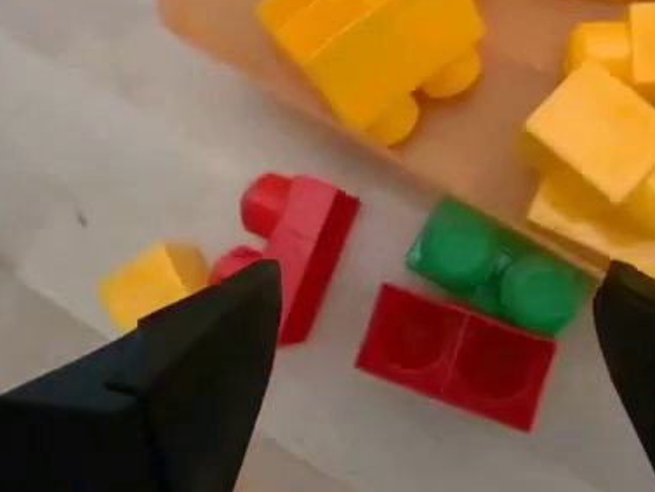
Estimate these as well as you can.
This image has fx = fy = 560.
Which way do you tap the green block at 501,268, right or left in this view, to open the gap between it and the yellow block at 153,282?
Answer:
Right
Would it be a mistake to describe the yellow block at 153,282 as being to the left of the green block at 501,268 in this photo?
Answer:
No
